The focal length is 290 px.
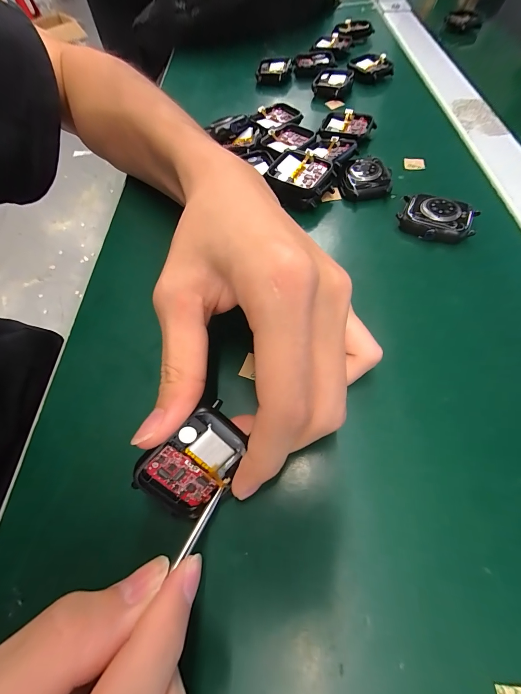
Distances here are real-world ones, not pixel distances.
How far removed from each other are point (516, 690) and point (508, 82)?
1.497 meters

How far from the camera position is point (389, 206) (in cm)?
21.8

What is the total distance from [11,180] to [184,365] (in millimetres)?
261

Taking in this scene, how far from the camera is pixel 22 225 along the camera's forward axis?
4.587 feet

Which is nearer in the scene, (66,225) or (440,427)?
(440,427)

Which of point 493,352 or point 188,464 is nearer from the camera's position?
point 188,464

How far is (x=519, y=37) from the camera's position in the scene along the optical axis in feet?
2.578

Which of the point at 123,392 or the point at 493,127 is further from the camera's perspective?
the point at 493,127

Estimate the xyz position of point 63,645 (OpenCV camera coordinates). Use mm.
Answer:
(-52, 80, 77)

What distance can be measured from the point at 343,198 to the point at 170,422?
0.684 feet

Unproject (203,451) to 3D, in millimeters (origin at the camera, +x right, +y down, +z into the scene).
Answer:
(-25, 45, 124)

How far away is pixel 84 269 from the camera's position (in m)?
1.259

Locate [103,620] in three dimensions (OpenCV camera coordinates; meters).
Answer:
(-0.045, 0.079, 0.084)

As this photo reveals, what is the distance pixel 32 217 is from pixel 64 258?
399mm

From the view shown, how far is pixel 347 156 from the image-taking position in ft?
0.738

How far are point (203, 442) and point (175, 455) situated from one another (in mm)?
12

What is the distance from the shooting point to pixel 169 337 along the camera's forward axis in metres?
0.120

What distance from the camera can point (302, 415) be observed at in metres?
0.098

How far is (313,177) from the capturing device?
0.215 meters

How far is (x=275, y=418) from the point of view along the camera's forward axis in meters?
0.099

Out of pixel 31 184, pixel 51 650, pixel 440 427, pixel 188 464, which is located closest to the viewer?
pixel 51 650

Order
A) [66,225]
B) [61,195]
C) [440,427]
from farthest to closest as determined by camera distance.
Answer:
[61,195], [66,225], [440,427]

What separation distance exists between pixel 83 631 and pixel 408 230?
0.252 metres
